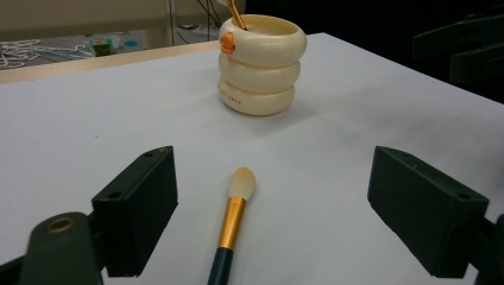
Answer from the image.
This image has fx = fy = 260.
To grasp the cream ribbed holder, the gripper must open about 0.096 m.
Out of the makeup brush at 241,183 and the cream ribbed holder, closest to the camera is the makeup brush.
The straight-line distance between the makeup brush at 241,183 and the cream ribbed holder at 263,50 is 0.140 m.
